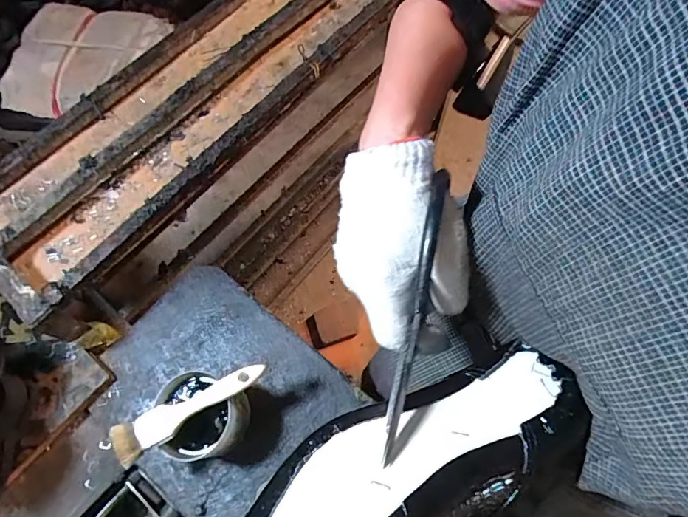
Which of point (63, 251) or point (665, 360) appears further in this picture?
point (63, 251)

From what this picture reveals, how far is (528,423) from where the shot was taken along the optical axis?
26.1cm

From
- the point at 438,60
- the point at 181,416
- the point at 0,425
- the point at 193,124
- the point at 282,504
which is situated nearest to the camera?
the point at 282,504

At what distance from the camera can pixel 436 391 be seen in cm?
28.4

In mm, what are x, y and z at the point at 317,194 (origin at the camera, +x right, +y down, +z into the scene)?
(-55, -134, 916)

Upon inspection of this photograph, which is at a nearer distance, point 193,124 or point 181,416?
point 181,416

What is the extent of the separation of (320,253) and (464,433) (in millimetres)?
1003

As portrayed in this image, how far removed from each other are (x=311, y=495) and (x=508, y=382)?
0.14 metres

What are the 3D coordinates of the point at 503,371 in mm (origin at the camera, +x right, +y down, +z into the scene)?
(106, 75, 289)

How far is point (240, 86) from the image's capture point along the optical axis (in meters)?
0.68

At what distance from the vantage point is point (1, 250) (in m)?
0.51

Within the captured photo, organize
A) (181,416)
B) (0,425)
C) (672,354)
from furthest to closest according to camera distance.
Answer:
(0,425) > (181,416) > (672,354)

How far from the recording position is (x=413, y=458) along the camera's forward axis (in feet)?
0.81

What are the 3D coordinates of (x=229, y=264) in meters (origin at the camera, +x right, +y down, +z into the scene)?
(-0.325, 0.018, 1.238)

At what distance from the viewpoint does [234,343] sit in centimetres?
59.2

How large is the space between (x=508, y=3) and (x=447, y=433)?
0.30m

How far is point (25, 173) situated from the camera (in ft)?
1.93

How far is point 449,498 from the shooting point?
0.788ft

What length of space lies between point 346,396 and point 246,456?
0.464ft

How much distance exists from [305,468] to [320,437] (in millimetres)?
19

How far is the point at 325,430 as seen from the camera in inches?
10.38

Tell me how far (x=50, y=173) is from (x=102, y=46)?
657 millimetres

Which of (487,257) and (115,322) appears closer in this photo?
(487,257)
